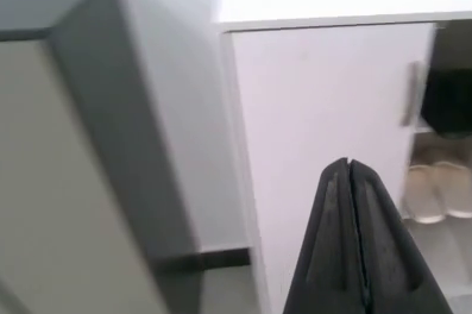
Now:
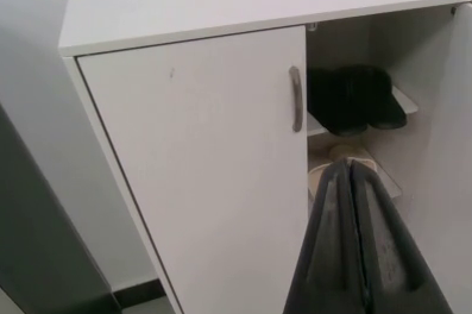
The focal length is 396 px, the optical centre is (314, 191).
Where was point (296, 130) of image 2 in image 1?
[404, 125]
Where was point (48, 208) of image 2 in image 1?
[163, 167]
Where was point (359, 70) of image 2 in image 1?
[471, 75]
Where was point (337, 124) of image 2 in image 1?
[443, 125]
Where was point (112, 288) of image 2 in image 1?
[201, 249]
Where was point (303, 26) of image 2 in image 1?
[433, 23]
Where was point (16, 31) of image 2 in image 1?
[167, 7]
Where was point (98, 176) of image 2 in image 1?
[206, 145]
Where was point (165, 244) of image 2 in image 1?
[264, 214]
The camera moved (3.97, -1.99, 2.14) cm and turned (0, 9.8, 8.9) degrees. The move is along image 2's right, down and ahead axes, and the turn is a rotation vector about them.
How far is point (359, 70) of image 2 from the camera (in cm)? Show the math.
Same point in image 1: (471, 75)
Lens distortion: small
Without the rotation = (471, 75) rotated by (0, -9.8, -8.9) degrees = (379, 64)
Parallax in x = 379 - 359 = 20 px
Pixels from centre = 379 - 314 = 65 px
Depth = (focal length * move right - pixels from centre * move ahead) / parallax = (396 * 3.97 - 65 * 2.14) / 20 = (1572.12 - 139.1) / 20 = 1433.02 / 20 = 71.7 cm
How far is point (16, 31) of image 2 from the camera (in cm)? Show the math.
Same point in image 1: (167, 7)
Lens distortion: small
Without the rotation = (167, 7) rotated by (0, -9.8, -8.9) degrees = (54, 23)
Parallax in x = 54 - 16 = 38 px
Pixels from centre = 54 - 314 = -260 px
Depth = (focal length * move right - pixels from centre * move ahead) / parallax = (396 * 3.97 - (-260) * 2.14) / 38 = (1572.12 - (-556.4)) / 38 = 2128.52 / 38 = 56.0 cm
